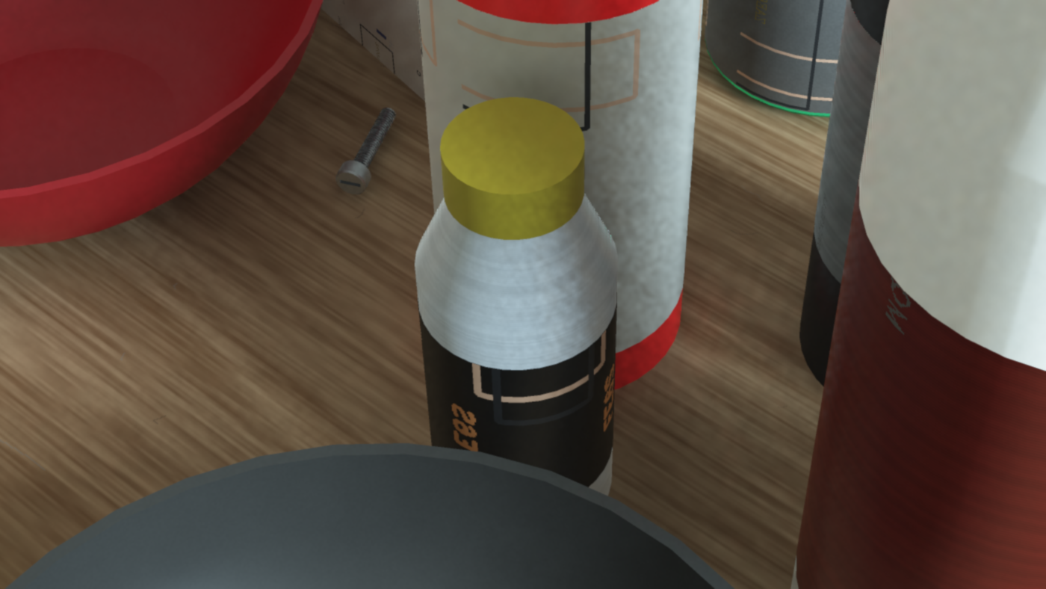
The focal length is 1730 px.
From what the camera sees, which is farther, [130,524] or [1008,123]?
[130,524]

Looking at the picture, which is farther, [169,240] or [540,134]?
[169,240]

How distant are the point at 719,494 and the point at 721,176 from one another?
0.383ft

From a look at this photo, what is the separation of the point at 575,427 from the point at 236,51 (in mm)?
202

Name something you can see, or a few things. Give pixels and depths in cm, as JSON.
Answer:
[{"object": "bottle", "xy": [519, 295], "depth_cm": 36.3}]

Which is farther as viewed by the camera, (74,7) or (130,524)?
(74,7)

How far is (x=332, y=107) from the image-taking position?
1.765 feet

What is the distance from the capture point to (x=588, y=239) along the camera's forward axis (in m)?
0.368

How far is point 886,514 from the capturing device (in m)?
0.311

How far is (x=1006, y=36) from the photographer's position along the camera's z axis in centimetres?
23.9

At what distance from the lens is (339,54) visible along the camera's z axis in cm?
55.5

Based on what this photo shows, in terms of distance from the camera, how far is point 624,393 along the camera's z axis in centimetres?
45.7

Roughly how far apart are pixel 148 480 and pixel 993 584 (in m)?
0.224

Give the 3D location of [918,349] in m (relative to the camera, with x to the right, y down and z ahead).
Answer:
(0.064, 0.009, 0.279)

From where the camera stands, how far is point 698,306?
477 millimetres

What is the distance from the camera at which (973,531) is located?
0.297 m

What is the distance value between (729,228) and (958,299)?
9.22 inches

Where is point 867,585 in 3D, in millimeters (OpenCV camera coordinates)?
(66, 55, 328)
